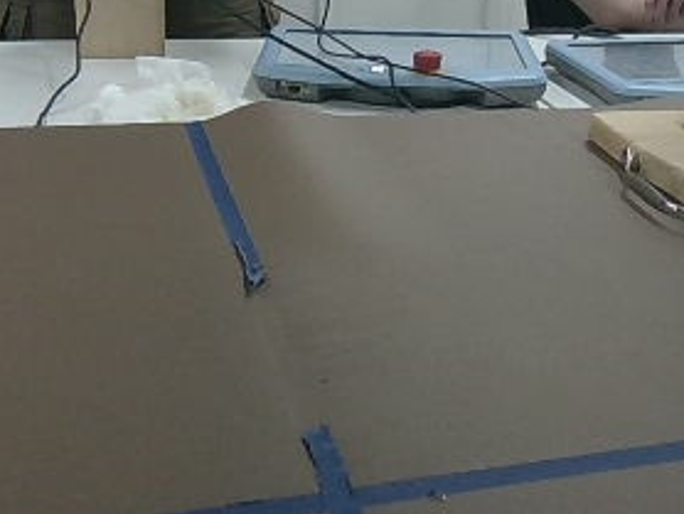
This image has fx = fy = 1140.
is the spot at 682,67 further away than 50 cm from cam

yes

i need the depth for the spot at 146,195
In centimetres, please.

about 59.3 cm

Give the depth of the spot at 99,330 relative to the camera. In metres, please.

about 0.456 m

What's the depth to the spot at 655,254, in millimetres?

about 537 mm

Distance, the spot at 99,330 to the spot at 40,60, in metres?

about 0.865 m

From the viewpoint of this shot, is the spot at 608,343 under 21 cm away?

no

